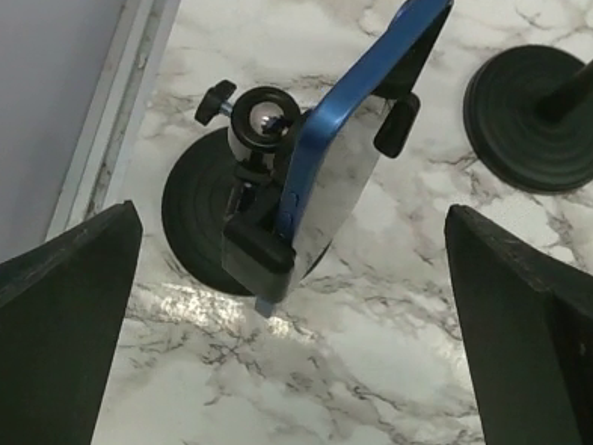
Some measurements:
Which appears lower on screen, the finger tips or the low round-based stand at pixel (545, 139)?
The finger tips
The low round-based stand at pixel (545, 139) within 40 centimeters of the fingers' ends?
Yes
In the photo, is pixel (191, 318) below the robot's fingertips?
Yes
